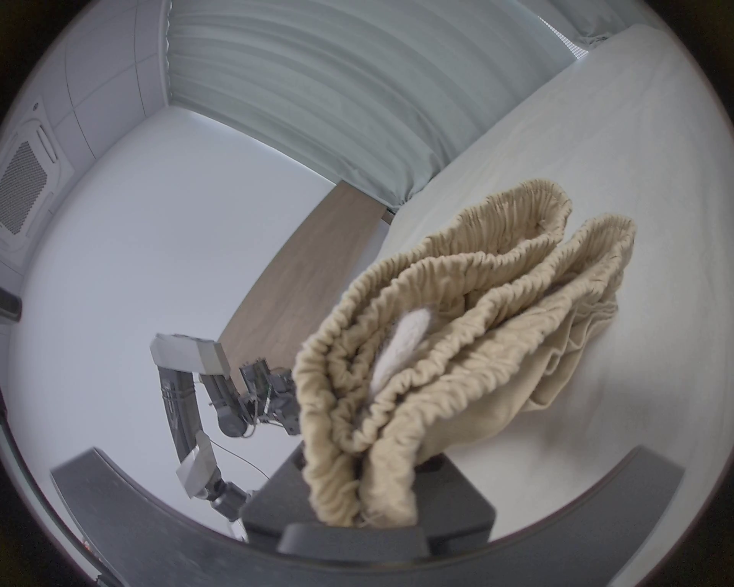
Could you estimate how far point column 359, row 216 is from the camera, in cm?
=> 126.5
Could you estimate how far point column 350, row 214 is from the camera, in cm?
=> 124.5
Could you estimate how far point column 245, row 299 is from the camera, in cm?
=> 88.9
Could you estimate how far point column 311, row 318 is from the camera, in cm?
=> 97.9
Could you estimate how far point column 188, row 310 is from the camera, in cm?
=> 77.7
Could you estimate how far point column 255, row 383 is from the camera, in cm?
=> 31.5
